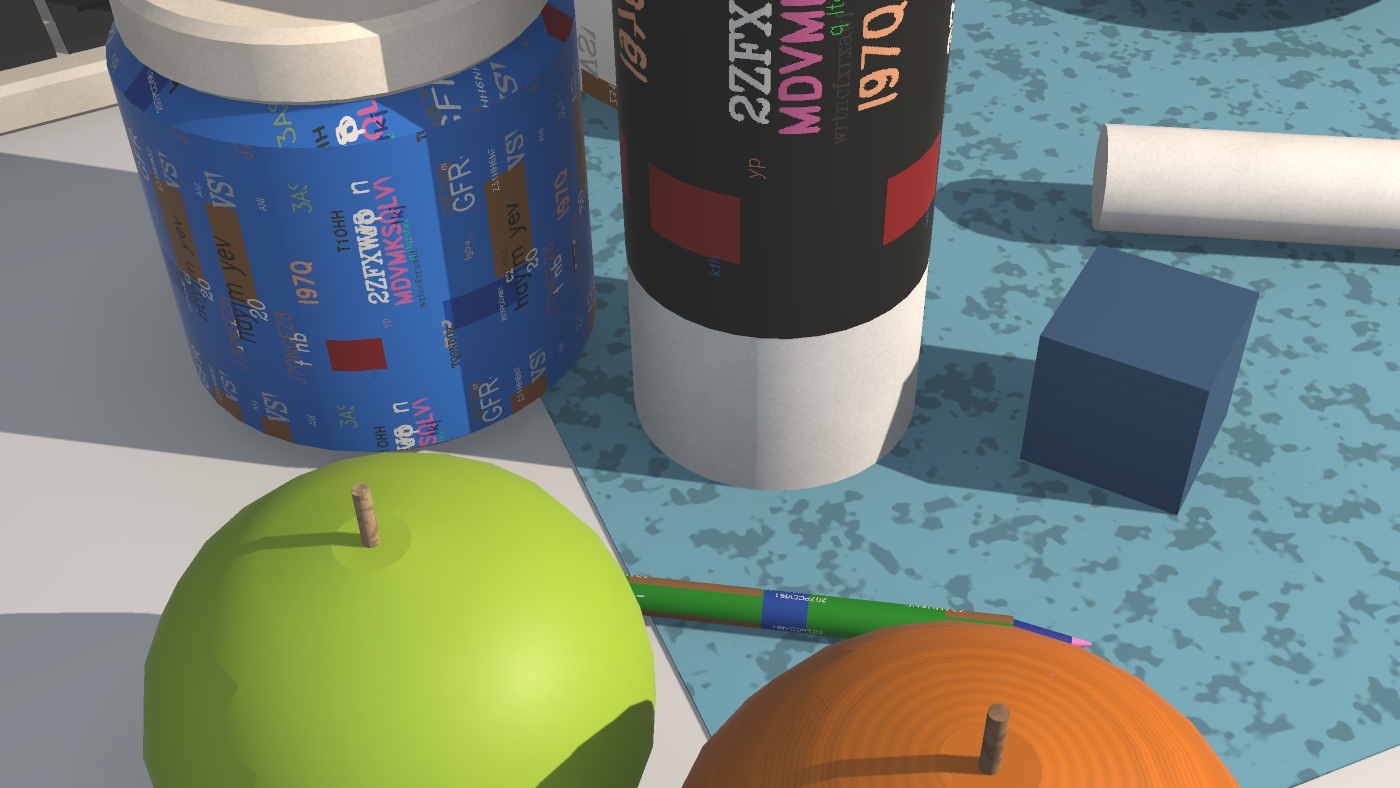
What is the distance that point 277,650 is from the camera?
21.9cm

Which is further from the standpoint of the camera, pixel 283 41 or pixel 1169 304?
pixel 1169 304

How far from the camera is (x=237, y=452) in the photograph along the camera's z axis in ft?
1.126

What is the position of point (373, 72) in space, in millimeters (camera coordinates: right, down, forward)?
(-56, -55, 281)

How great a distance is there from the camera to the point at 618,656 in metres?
0.236

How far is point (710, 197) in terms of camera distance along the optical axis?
0.942ft

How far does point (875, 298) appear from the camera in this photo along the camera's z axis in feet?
1.002

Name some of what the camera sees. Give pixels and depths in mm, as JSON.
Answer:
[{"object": "block", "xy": [1136, 376], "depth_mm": 309}]

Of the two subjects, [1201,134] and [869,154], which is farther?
[1201,134]

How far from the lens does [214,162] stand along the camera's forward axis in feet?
0.953

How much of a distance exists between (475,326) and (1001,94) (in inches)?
7.27

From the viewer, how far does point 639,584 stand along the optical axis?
304 mm

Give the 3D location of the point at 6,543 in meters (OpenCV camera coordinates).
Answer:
(-0.136, 0.029, 0.325)

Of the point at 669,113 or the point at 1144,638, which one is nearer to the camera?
the point at 669,113

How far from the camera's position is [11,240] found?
399mm

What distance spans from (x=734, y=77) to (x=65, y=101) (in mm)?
240

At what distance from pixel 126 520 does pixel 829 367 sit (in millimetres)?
143

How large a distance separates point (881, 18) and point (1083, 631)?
0.118 metres
